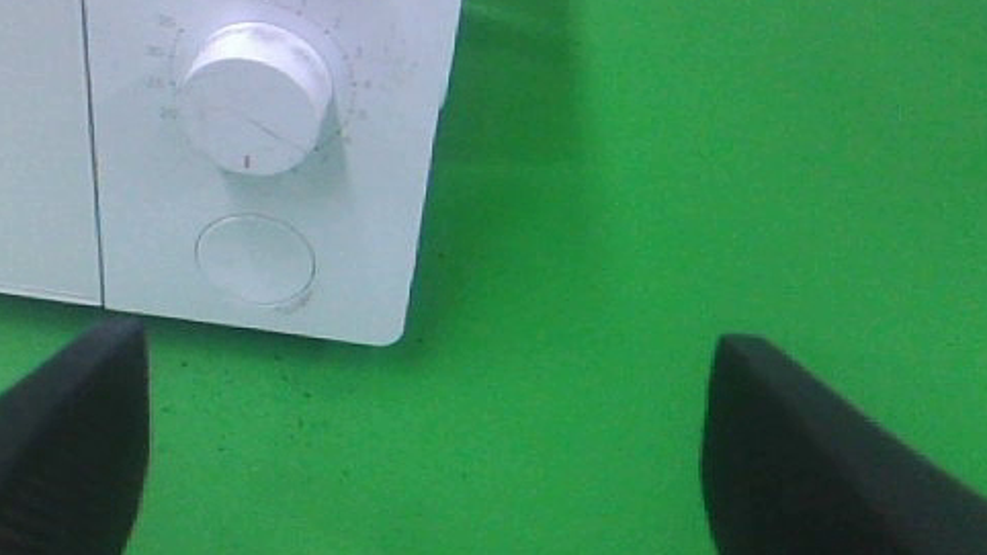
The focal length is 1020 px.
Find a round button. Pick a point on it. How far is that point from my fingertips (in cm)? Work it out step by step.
Where the fingertips would meet: at (441, 398), depth ≈ 12.0 cm
Round button: at (254, 257), depth ≈ 30.1 cm
Ahead = object depth − fingertip depth = 30.1 − 12.0 = 18.1 cm
Right of the fingertips ≈ -5.4 cm
Down from the fingertips ≈ 0.5 cm
Straight-line distance = √(ahead² + right² + down²) = √(18.1² + (-5.4)² + 0.5²) = 18.9 cm
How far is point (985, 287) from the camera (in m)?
0.41
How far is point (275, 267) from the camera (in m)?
0.30
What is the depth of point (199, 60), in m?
0.25
